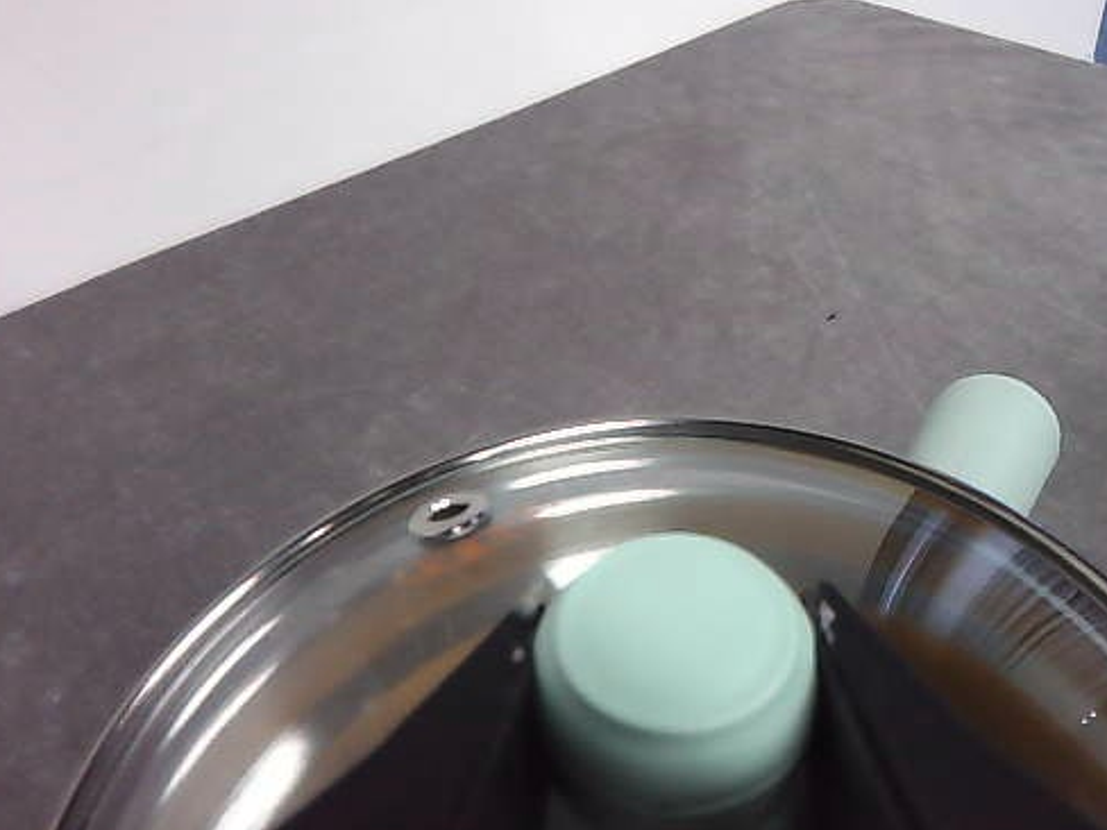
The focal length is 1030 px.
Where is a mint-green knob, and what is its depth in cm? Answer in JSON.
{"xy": [672, 656], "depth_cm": 10.8}
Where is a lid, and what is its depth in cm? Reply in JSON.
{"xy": [293, 674], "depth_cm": 16.1}
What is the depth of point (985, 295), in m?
0.500
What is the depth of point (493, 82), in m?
0.647
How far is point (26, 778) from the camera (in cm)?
30.0
